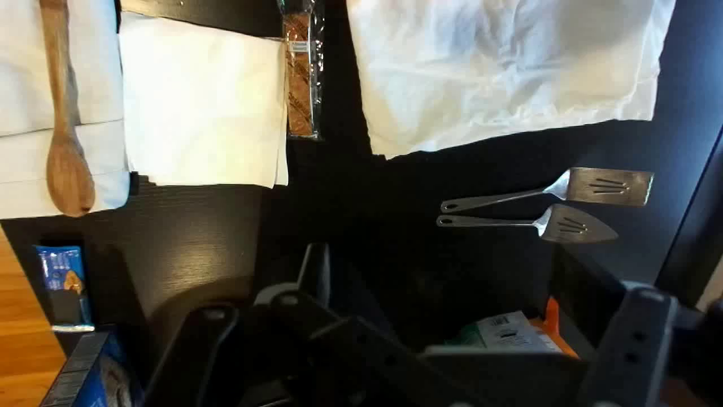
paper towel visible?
yes
